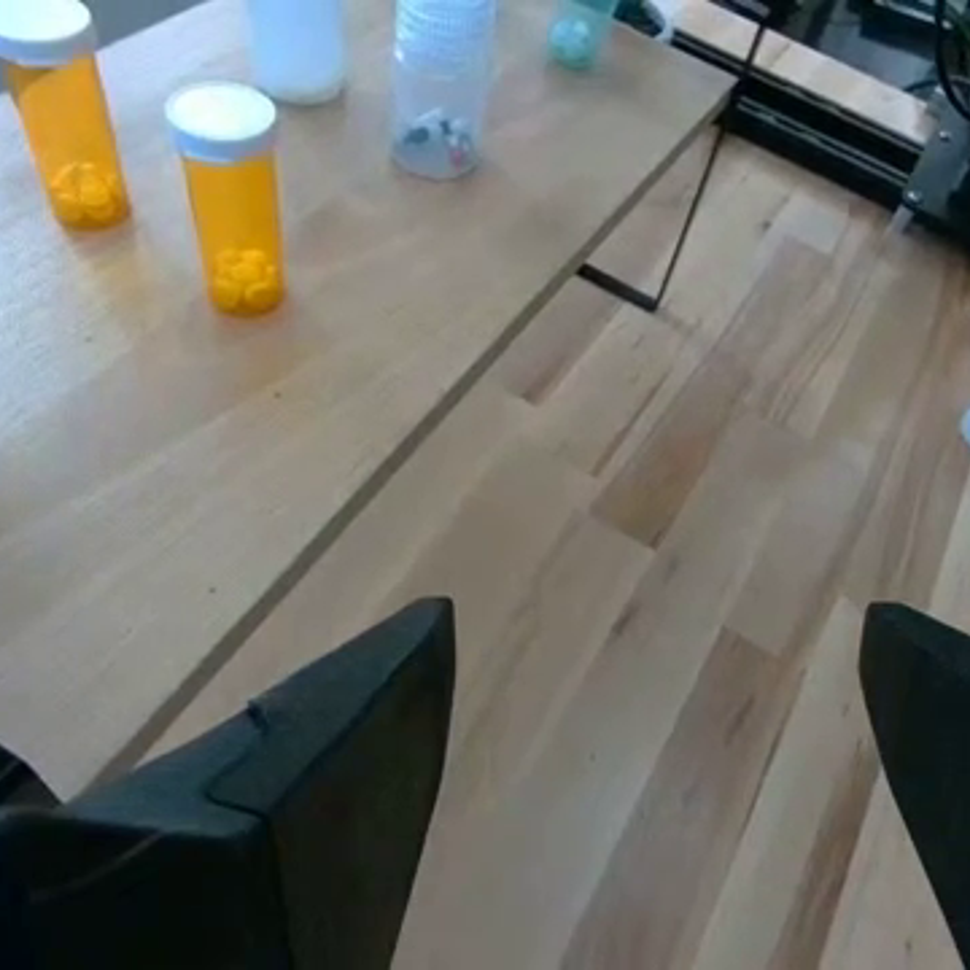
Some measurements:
Question: If the robot kept only the right half of the image, would the small yellow bottle at (222, 117) still be visible?
Answer: No.

Question: Swinging the camera right or left: which one points it more at the small yellow bottle at (222, 117)?
Answer: Left.

